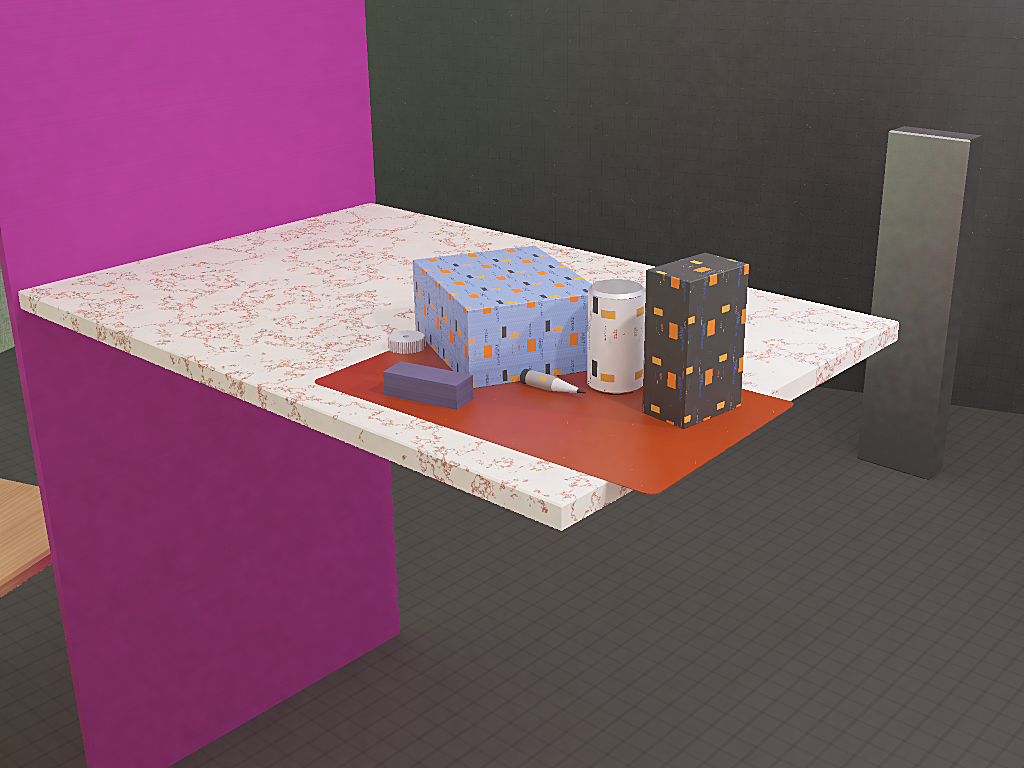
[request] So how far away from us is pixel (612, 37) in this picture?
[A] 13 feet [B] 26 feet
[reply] A
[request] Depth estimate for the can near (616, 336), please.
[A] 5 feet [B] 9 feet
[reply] A
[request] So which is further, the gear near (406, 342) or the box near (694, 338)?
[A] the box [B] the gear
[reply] B
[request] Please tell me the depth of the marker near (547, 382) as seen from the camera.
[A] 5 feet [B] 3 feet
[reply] A
